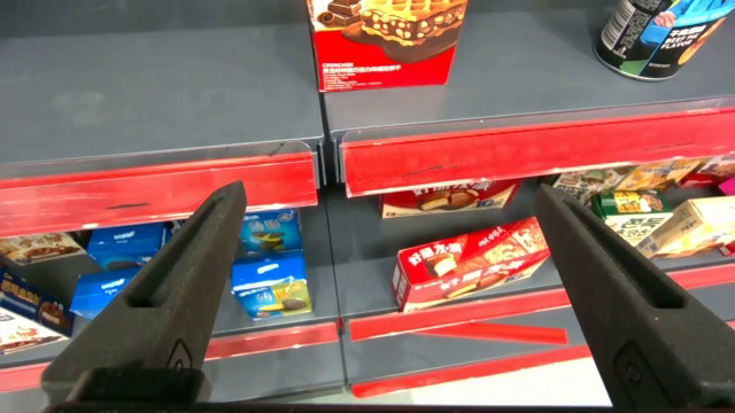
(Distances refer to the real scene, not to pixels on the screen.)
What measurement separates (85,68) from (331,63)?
196 mm

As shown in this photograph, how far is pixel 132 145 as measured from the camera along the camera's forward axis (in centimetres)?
24.5

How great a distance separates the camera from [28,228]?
0.246 metres

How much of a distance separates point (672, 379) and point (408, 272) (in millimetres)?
455

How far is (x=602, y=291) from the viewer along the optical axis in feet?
0.288

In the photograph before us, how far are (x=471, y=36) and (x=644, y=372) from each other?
0.968 feet

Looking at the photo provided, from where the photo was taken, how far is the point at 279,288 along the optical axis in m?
0.505

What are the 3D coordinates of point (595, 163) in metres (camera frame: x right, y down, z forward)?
(0.173, -0.032, 0.280)

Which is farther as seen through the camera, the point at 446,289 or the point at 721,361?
the point at 446,289

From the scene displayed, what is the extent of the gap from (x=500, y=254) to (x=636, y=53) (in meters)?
0.313

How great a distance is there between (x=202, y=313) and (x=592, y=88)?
0.303 m

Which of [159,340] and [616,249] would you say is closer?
[159,340]

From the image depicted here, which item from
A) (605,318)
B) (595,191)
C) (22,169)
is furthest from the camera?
(595,191)

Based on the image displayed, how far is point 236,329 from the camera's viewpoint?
1.864 ft

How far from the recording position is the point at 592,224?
102 mm

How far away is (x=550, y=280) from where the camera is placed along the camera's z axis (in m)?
0.611

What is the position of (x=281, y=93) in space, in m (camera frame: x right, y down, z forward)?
(-0.061, -0.082, 0.272)

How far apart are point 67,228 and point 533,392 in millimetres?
952

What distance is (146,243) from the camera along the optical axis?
21.15 inches

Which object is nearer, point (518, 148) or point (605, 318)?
point (605, 318)

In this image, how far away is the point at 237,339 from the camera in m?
0.573

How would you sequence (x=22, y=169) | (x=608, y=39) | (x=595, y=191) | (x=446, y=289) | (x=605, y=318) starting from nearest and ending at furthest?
1. (x=605, y=318)
2. (x=22, y=169)
3. (x=608, y=39)
4. (x=446, y=289)
5. (x=595, y=191)

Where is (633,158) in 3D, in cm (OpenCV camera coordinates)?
(20.3, -3.6, 28.2)
